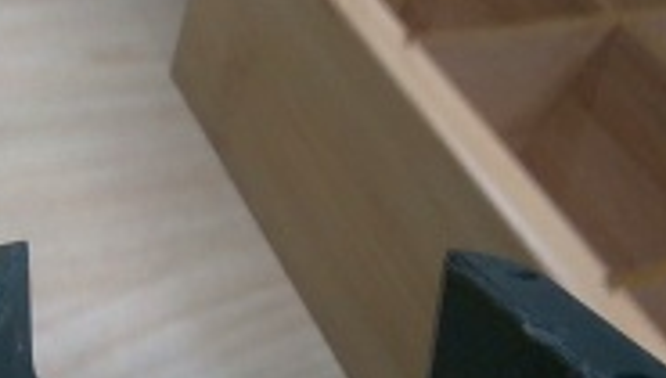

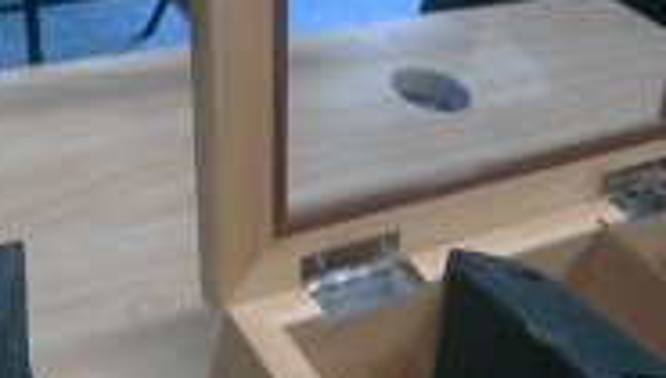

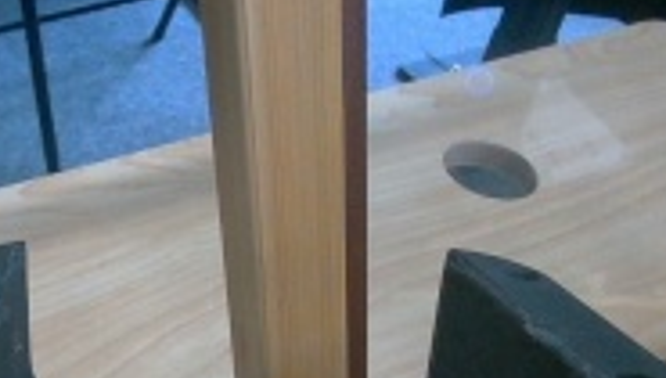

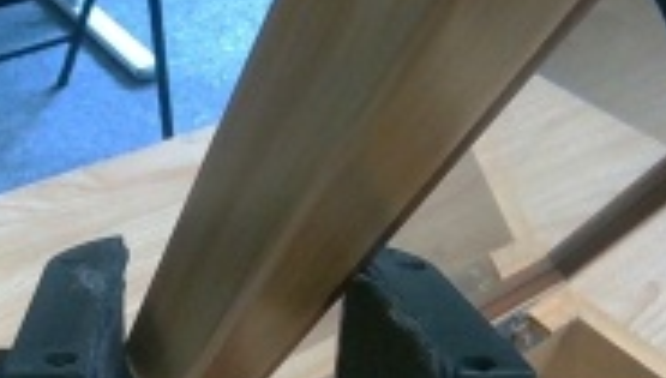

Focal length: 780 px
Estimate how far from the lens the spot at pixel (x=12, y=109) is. 150.4 cm
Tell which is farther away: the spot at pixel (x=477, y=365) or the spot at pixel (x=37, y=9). the spot at pixel (x=37, y=9)
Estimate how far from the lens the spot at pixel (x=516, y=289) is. 31.1 cm
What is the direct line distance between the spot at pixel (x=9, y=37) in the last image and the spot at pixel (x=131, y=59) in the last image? 30.6 cm
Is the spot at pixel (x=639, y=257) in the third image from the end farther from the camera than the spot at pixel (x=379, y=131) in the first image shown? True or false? true
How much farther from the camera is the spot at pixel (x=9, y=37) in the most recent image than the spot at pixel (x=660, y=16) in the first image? 145.7 cm
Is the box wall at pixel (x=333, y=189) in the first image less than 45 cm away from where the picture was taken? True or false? true
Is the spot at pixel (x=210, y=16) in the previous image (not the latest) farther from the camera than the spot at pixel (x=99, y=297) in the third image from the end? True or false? false
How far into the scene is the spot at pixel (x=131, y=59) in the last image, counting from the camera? 165.7 cm
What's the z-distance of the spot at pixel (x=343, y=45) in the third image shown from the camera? 12.9 cm
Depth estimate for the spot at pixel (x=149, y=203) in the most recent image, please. 44.7 cm
